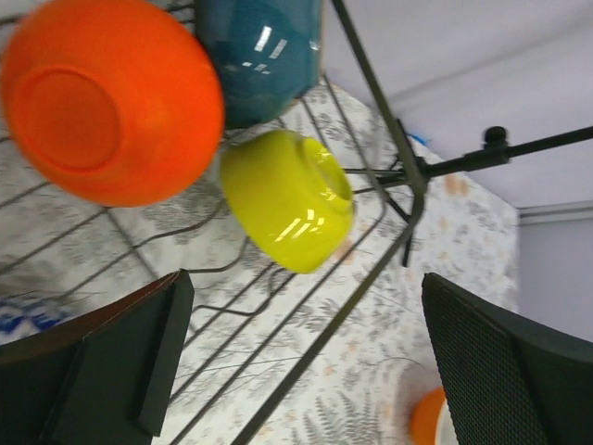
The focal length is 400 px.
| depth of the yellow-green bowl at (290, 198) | 10.0 in |
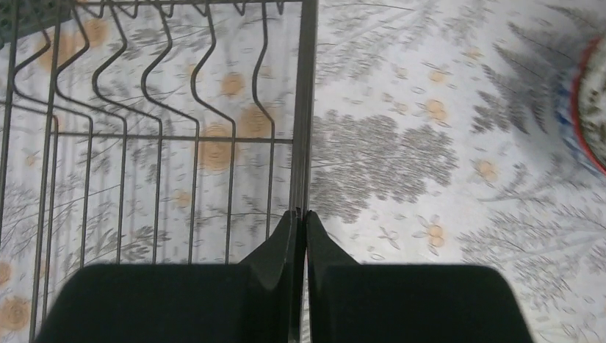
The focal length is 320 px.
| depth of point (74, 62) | 11.4 in |
